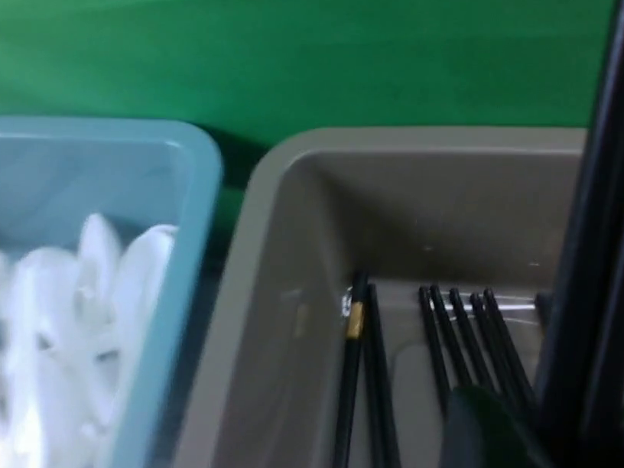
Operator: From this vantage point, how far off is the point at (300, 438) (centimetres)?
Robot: Along the camera's viewing axis, the point at (300, 438) is 30.1 cm out.
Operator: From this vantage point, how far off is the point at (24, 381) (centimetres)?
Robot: Along the camera's viewing axis, the point at (24, 381) is 29.7 cm out.
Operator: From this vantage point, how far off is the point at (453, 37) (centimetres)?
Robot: Along the camera's viewing axis, the point at (453, 37) is 23.5 cm out.
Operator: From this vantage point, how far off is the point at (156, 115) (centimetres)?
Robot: Along the camera's viewing axis, the point at (156, 115) is 29.7 cm out.
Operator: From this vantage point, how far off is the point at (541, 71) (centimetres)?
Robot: Along the camera's viewing axis, the point at (541, 71) is 24.3 cm out.
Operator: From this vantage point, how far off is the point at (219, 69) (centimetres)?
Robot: Along the camera's viewing axis, the point at (219, 69) is 26.4 cm out.
